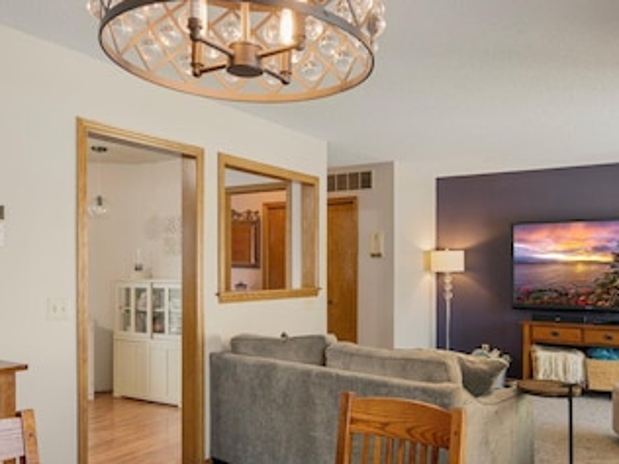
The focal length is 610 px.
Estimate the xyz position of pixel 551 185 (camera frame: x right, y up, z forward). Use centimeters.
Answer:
(265, 51, 648)

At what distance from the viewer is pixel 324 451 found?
3196 mm

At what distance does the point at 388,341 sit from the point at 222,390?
2.85 metres

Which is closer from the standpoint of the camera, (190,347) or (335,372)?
(335,372)

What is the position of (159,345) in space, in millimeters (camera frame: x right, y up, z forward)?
(-1358, -1056, 5630)

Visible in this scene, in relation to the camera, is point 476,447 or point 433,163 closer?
point 476,447

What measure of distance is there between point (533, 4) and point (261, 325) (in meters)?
2.84

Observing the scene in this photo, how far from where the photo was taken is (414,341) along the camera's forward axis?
6.66 meters

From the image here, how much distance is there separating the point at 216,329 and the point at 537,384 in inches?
81.6

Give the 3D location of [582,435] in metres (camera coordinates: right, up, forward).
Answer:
(2.11, -1.57, 4.41)

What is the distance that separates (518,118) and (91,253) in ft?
14.6

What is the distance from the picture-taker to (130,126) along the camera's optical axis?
3563mm

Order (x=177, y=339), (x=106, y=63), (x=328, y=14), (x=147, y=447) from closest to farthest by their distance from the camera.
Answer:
(x=328, y=14) < (x=106, y=63) < (x=147, y=447) < (x=177, y=339)

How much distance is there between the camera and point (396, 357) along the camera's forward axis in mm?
3072

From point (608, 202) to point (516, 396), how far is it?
3.73m

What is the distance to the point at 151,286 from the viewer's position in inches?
225

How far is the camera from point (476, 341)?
6.82m

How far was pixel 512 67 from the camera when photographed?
331 cm

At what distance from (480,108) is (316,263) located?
181 centimetres

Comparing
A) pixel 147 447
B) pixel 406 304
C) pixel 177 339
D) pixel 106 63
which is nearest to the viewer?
pixel 106 63

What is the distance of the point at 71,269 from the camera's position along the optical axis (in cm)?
319

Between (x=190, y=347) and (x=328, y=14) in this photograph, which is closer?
(x=328, y=14)

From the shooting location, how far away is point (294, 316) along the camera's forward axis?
15.8 feet
